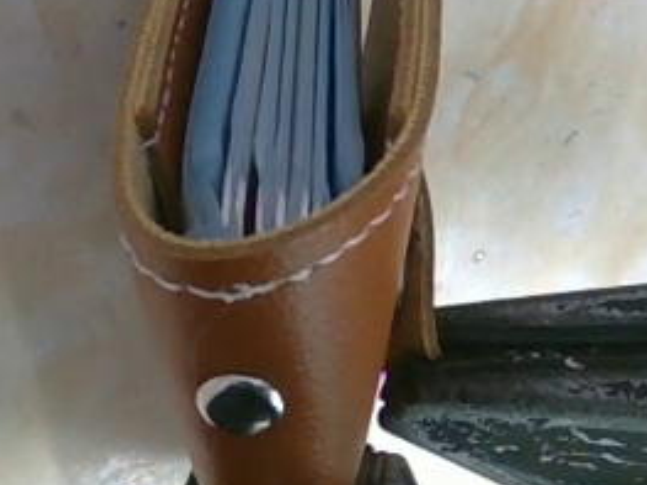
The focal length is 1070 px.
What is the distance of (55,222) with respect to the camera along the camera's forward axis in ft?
0.466

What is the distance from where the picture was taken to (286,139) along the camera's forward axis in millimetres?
89

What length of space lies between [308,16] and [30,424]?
0.275ft

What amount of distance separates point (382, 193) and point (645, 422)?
0.058 m

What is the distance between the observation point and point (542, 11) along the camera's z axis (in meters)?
0.187

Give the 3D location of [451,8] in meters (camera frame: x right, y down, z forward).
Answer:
(0.020, -0.037, 0.172)

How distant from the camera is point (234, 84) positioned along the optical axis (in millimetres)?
94

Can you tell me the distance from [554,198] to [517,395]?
94 millimetres

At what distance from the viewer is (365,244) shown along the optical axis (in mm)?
82

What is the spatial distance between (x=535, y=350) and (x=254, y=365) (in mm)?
59

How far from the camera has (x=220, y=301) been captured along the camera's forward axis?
78mm

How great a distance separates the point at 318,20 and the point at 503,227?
0.116 metres

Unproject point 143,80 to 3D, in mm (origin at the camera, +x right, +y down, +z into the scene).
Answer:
(-15, -14, 92)

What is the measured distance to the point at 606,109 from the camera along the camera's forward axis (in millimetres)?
212

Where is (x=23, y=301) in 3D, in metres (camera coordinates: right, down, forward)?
(-0.041, 0.008, 0.144)

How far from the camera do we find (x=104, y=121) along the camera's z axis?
0.140 meters

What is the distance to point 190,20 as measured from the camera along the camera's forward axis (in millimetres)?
100
